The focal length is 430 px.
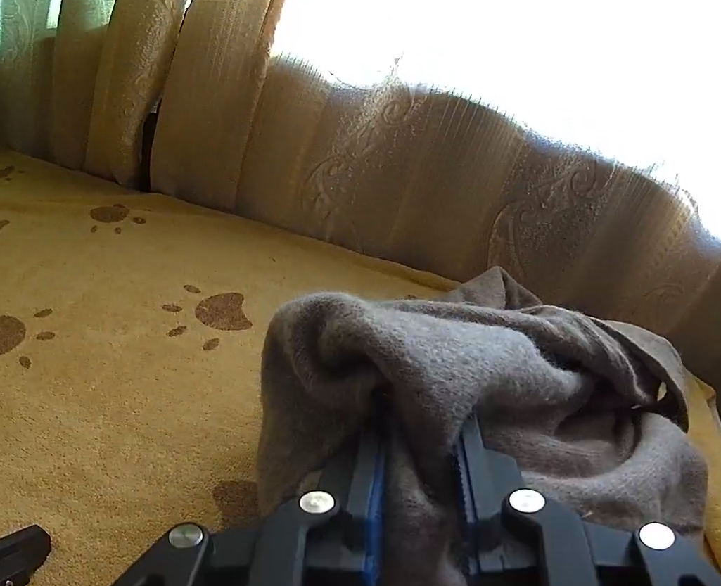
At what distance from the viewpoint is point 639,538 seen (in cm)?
5.4

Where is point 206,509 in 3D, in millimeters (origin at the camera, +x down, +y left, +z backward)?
(92, 70, -163)

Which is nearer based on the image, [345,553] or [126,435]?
[345,553]

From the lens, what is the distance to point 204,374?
232 millimetres

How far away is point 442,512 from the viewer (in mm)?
81

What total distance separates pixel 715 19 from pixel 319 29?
1.100ft

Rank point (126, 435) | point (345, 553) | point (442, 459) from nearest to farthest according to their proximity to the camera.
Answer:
point (345, 553), point (442, 459), point (126, 435)

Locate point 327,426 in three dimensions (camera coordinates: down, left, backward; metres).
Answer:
(0.031, 0.008, -0.098)

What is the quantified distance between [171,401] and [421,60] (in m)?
0.292

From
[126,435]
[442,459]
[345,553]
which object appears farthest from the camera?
[126,435]

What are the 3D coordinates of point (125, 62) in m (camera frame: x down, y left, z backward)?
(-0.200, 0.212, -0.299)

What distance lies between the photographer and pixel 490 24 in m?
0.275

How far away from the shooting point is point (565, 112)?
0.977ft

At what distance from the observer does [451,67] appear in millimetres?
301

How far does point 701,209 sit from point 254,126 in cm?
39.6

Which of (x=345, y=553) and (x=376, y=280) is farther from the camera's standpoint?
(x=376, y=280)

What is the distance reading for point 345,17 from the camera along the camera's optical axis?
0.947ft

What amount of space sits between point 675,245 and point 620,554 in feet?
1.159

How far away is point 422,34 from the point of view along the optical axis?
0.289 m

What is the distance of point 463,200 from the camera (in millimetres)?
353

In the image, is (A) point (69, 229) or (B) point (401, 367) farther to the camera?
(A) point (69, 229)

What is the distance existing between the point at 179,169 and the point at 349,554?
39.7 cm

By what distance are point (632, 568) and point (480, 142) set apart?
1.075 ft
